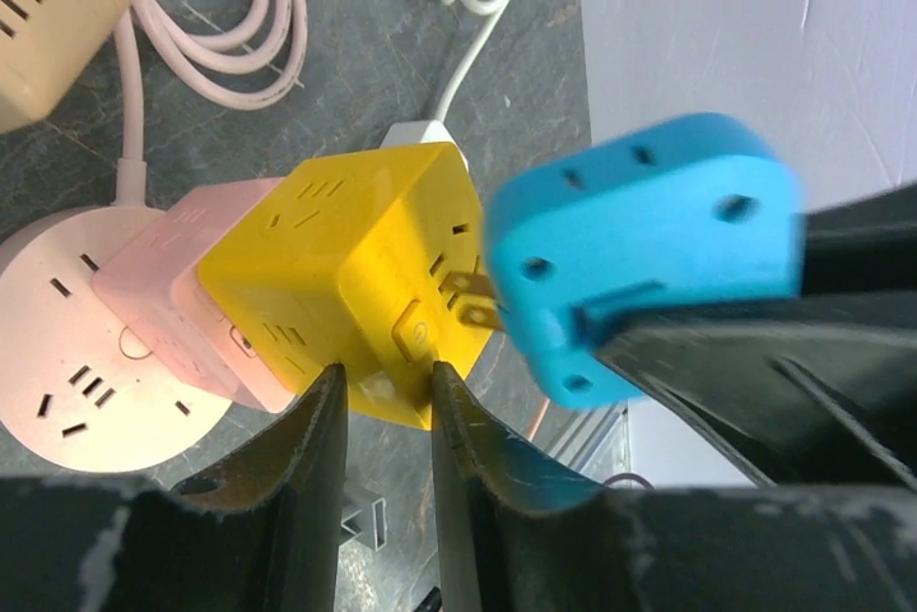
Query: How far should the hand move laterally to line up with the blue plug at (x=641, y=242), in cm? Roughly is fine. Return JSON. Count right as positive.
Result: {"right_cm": 5}
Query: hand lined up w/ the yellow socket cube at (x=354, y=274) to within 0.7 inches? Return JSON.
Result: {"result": false}
